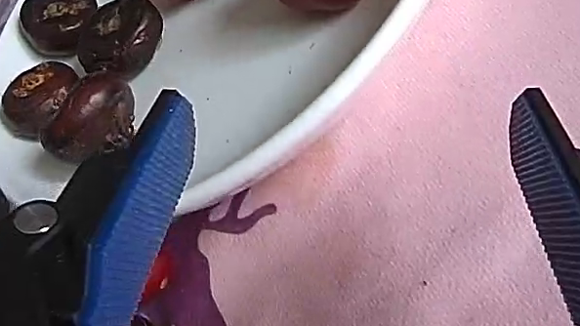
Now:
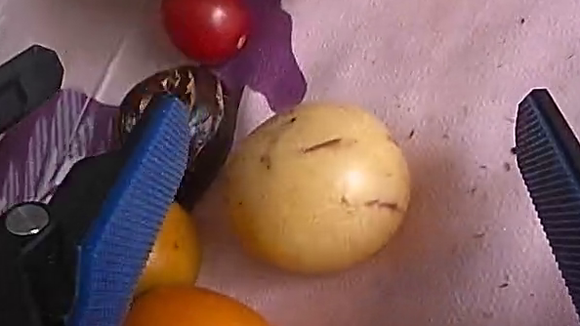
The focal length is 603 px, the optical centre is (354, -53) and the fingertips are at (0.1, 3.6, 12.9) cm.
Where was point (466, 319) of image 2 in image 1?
out of view
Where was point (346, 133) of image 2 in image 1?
out of view
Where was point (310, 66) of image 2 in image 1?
[229, 313]
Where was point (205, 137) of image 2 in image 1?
out of view
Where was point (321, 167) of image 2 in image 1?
out of view
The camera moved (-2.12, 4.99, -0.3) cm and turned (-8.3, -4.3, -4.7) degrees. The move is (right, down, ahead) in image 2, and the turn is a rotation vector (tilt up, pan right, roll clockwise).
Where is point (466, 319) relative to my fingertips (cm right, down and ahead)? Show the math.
In image 1: out of view, so can't triangulate
Depth by eye ≈ 11.1 cm
Right of the camera ≈ 2.4 cm
Down from the camera ≈ 8.1 cm
From the fingertips = (right, down, depth) − fingertips = (2.4, 8.1, 11.1) − (0.1, 3.6, 12.9) = (2.3, 4.5, -1.8) cm
Would closing now pinch that exact spot? no
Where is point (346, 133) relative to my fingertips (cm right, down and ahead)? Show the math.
In image 1: out of view, so can't triangulate
Depth by eye ≈ 13.0 cm
Right of the camera = (x − centre x) × depth ÷ focal length = (346 − 354) × 13.0 ÷ 603 = -0.2 cm
Down from the camera = (y − centre y) × depth ÷ focal length = (133 − (-53)) × 13.0 ÷ 603 = 4.0 cm
From the fingertips = (right, down, depth) − fingertips = (-0.2, 4.0, 13.0) − (0.1, 3.6, 12.9) = (-0.3, 0.4, 0.1) cm
Would closing now pinch that exact spot? yes
